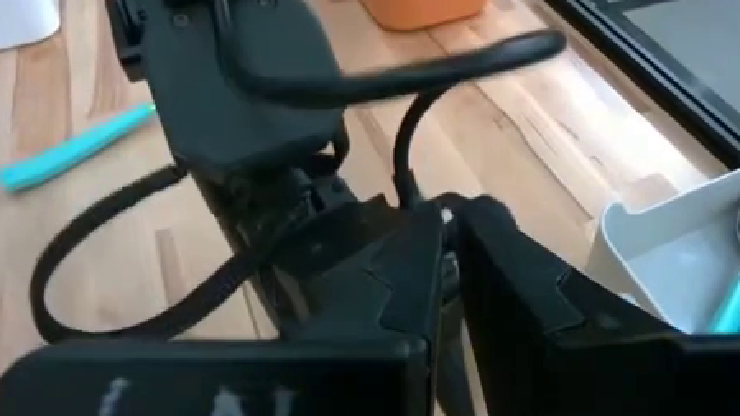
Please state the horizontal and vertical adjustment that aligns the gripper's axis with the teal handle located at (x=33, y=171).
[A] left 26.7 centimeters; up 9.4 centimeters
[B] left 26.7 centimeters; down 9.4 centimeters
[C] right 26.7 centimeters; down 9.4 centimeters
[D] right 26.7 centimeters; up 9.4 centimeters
[B]
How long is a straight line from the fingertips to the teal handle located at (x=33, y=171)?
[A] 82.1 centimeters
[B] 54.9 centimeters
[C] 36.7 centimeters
[C]
